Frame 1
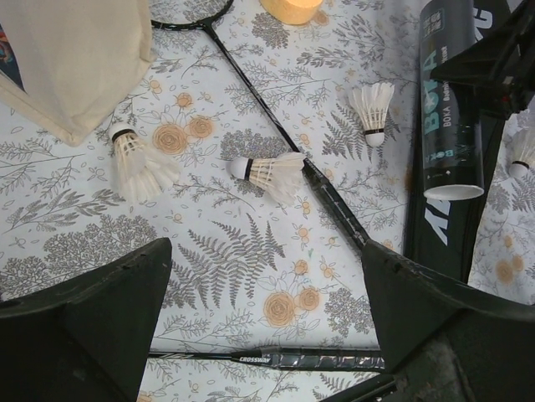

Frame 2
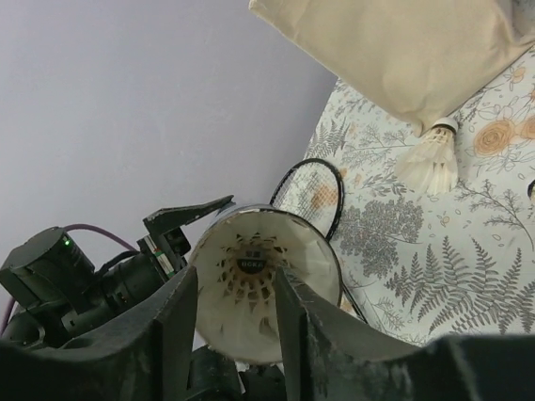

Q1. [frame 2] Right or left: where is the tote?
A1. right

